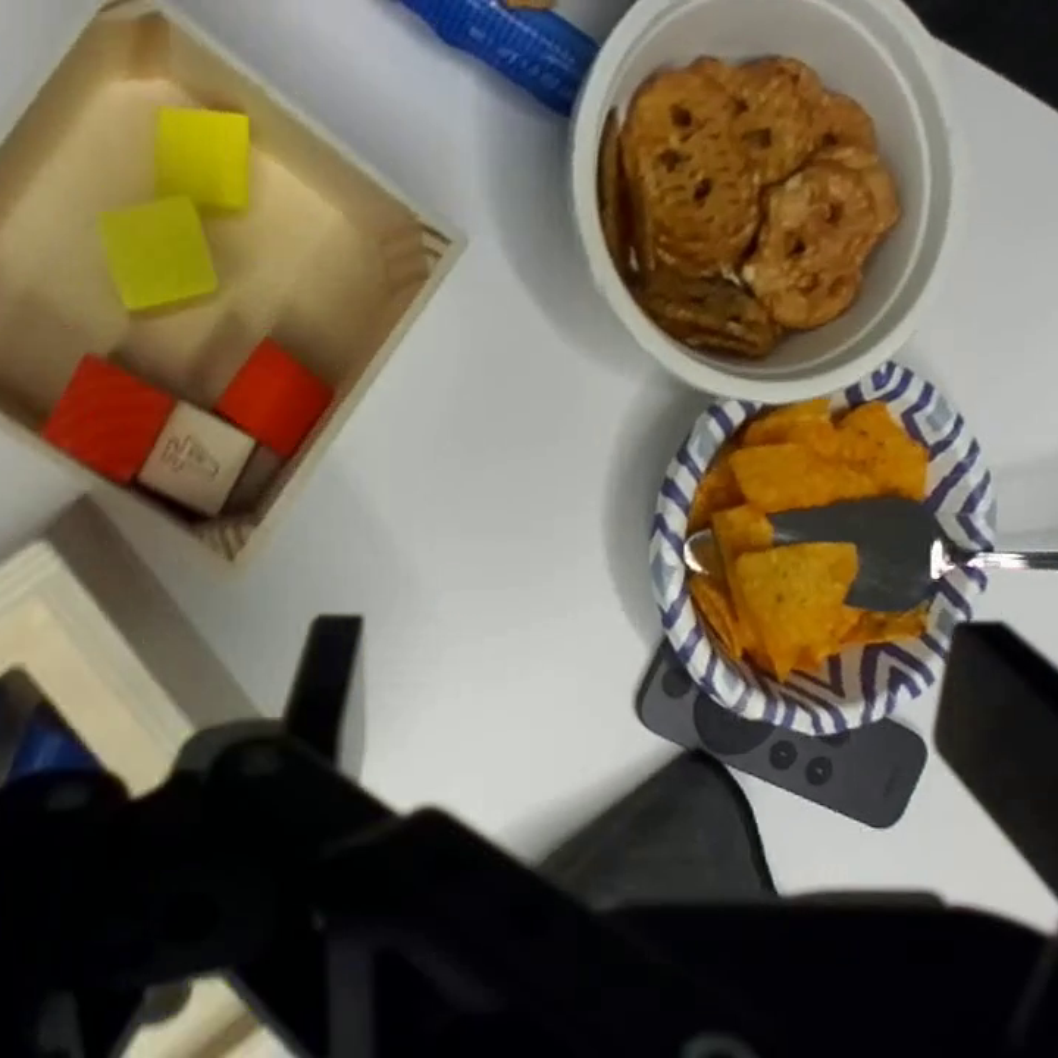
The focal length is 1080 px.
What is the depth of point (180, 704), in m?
0.27
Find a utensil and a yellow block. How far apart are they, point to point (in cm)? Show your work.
Utensil: pixel (889, 526), depth ≈ 43.5 cm
Yellow block: pixel (197, 134), depth ≈ 35.2 cm
Offset in the image plane ≈ 29.0 cm
Depth offset = 43.5 − 35.2 = 8.3 cm
Distance = √(offset in the image plane² + depth offset²) = √(29.0² + 8.3²) = 30.2 cm
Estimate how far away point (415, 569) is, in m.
0.42
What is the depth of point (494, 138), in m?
0.41
